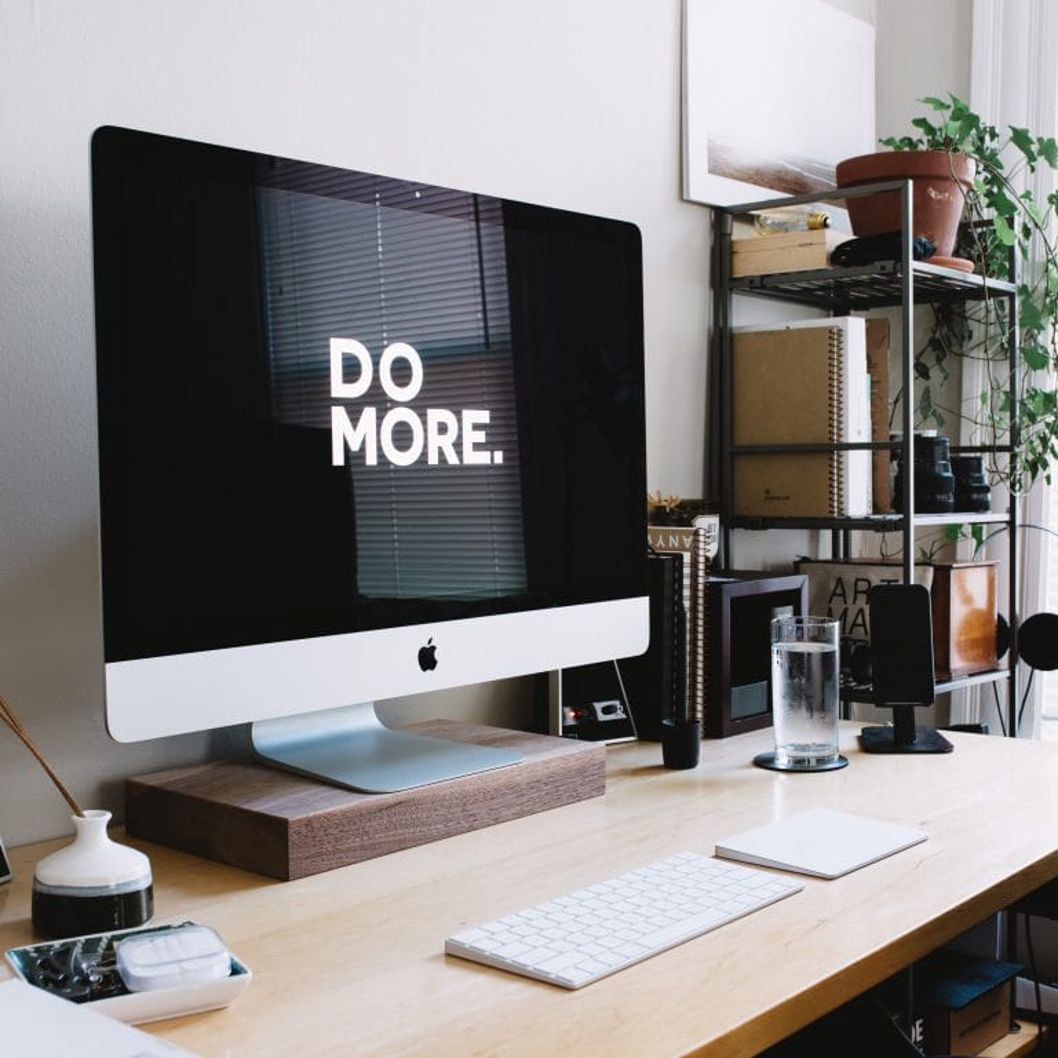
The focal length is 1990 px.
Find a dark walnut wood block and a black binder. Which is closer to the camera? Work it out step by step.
Dark walnut wood block: pixel (353, 820), depth ≈ 154.3 cm
Black binder: pixel (661, 653), depth ≈ 203.2 cm
Compare the depths: 154.3 < 203.2
Closer to the camera: dark walnut wood block
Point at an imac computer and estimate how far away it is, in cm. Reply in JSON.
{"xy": [357, 452], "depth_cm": 162.5}
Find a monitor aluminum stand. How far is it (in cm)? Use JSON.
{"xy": [369, 751], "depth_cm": 169.1}
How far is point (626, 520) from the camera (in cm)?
189.2
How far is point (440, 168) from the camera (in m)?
1.973
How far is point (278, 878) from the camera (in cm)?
151.2
